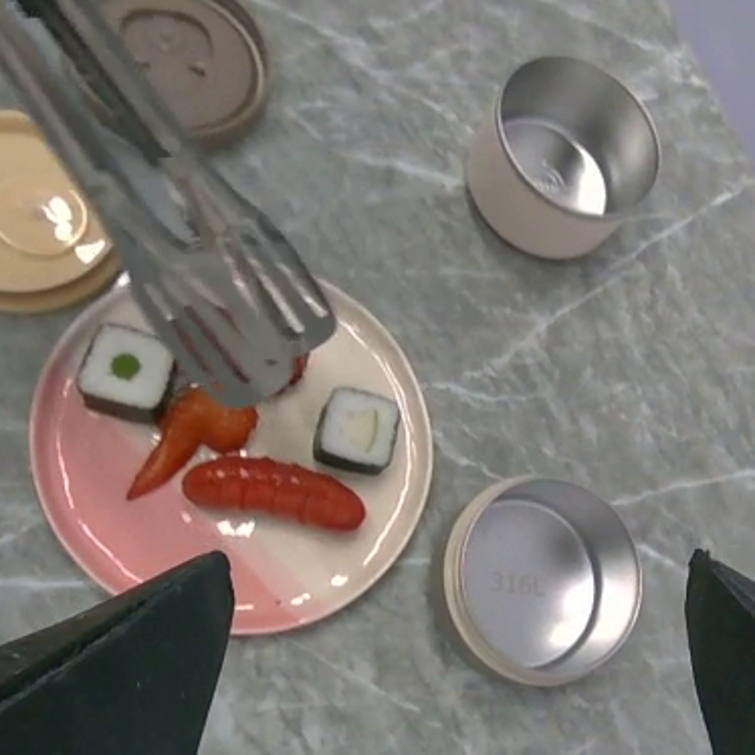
Give me the fingertip distance to the red sausage located at (273, 489). [inches] Tell me briefly. About 11.0 inches from the red sausage located at (273, 489).
